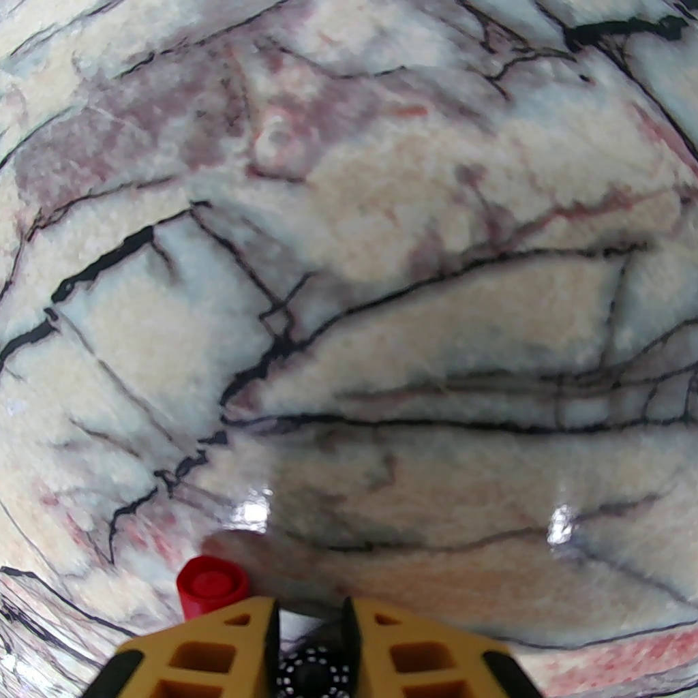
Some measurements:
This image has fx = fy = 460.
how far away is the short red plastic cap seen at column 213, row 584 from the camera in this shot 91 millimetres
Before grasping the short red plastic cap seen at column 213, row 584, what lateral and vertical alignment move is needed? 25 millimetres to the left and 2 millimetres down
